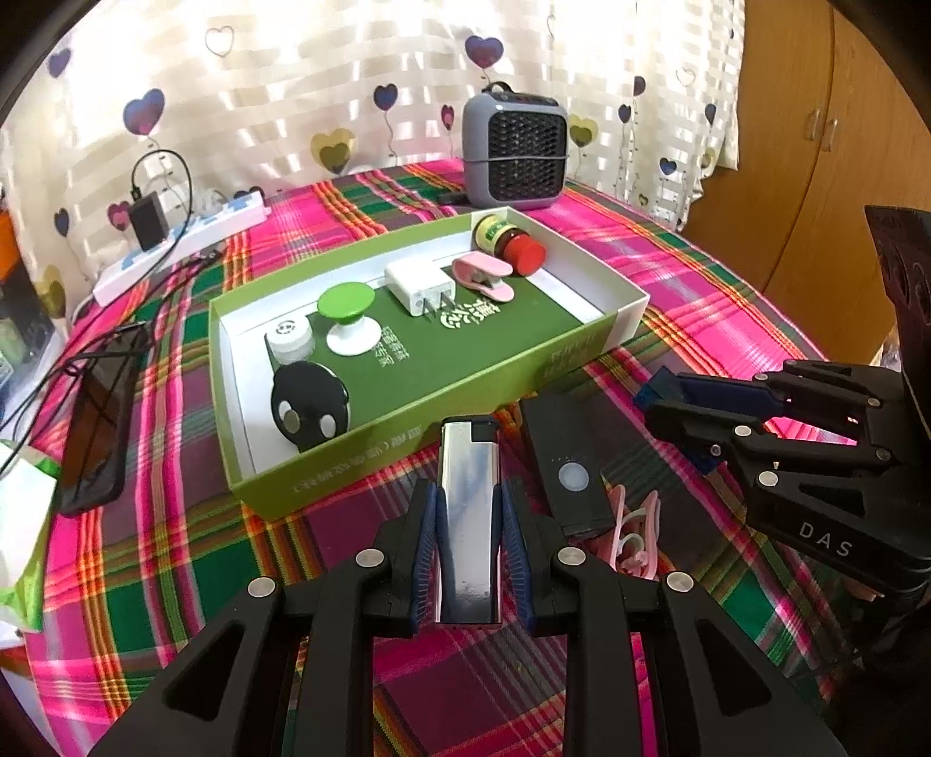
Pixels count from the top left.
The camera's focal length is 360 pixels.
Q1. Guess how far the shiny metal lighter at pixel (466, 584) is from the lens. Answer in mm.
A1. 100 millimeters.

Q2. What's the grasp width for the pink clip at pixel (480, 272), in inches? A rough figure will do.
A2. 1 inch.

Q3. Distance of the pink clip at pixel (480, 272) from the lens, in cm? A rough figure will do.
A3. 23 centimeters.

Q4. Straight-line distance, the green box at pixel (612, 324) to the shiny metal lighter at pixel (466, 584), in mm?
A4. 154 millimeters.

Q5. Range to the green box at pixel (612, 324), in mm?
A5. 185 millimeters.

